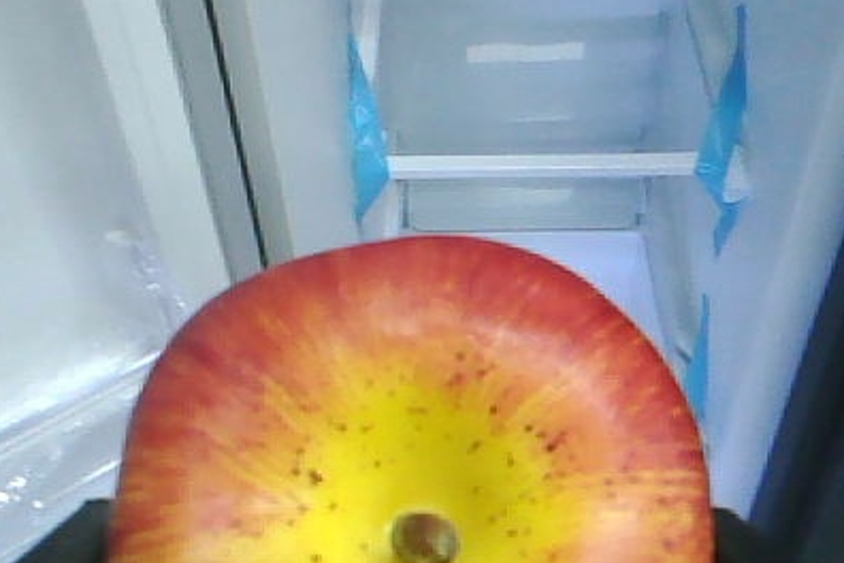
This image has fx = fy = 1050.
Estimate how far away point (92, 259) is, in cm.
53.3
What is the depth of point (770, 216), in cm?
71.7
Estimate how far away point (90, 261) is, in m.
0.533
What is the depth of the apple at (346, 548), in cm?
9.8
